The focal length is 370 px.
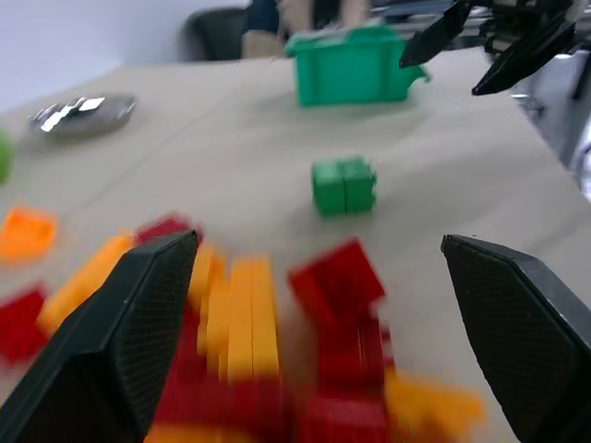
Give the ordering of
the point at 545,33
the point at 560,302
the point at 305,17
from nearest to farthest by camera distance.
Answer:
the point at 560,302 < the point at 545,33 < the point at 305,17

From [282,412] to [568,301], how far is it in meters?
0.10

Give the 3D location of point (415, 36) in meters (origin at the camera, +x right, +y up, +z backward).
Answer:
(0.107, 0.167, -0.323)

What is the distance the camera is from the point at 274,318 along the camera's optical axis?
0.564 ft

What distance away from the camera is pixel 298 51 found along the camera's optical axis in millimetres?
461

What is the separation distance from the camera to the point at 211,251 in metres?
0.21

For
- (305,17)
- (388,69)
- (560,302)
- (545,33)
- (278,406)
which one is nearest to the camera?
(560,302)

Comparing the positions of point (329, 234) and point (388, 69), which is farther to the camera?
point (388, 69)

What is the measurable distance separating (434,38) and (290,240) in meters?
0.23

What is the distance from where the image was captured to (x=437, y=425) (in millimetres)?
127

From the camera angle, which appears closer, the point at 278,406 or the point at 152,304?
the point at 152,304

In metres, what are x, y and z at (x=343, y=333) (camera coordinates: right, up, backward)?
(0.022, -0.051, -0.169)

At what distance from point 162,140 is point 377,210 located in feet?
0.98

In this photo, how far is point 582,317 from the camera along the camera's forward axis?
62 millimetres

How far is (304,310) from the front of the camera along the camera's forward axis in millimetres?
185

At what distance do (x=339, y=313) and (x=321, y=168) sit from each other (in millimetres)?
139

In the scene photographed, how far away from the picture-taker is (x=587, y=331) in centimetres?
5.9

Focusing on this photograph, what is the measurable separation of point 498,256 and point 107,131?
0.53 meters

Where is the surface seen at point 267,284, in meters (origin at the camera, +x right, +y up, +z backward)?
(-0.015, -0.032, -0.189)

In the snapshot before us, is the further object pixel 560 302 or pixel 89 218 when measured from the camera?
pixel 89 218

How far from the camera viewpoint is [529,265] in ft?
0.24

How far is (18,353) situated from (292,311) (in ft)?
0.48

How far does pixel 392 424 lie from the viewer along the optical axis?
0.424ft
